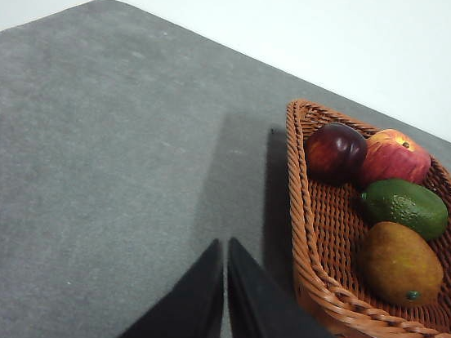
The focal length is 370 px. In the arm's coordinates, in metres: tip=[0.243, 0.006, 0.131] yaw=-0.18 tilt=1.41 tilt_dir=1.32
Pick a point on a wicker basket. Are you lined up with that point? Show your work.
Wicker basket: pixel (305, 234)
Going straight down, the gripper lands: below the picture
Gap right in the picture ≈ 0.073 m
Gap up in the picture ≈ 0.090 m
Picture right, in the arm's axes = (cos(yaw), sin(yaw)) = (cos(-0.18), sin(-0.18)) = (0.984, -0.179)
Picture up, in the arm's axes = (-sin(yaw), cos(yaw)) = (0.179, 0.984)
Move = gap right · picture right + gap up · picture up = 0.073 · (0.984, -0.179) + 0.090 · (0.179, 0.984) = (0.088, 0.075) m
New position = tip + move = (0.243, 0.006) + (0.088, 0.075) = (0.331, 0.081) m
Length of the move = √(0.088² + 0.075²) = 0.116 m
Lined up (within 0.02 m)? 0.116 ≥ 0.02, so no
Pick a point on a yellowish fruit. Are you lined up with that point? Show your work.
Yellowish fruit: pixel (399, 264)
Going straight down, the gripper lands: below the picture
Gap right in the picture ≈ 0.155 m
Gap up in the picture ≈ 0.101 m
Picture right, in the arm's axes = (cos(yaw), sin(yaw)) = (cos(-0.18), sin(-0.18)) = (0.984, -0.179)
Picture up, in the arm's axes = (-sin(yaw), cos(yaw)) = (0.179, 0.984)
Move = gap right · picture right + gap up · picture up = 0.155 · (0.984, -0.179) + 0.101 · (0.179, 0.984) = (0.171, 0.072) m
New position = tip + move = (0.243, 0.006) + (0.171, 0.072) = (0.414, 0.078) m
Length of the move = √(0.171² + 0.072²) = 0.186 m
Lined up (within 0.02 m)? 0.186 ≥ 0.02, so no
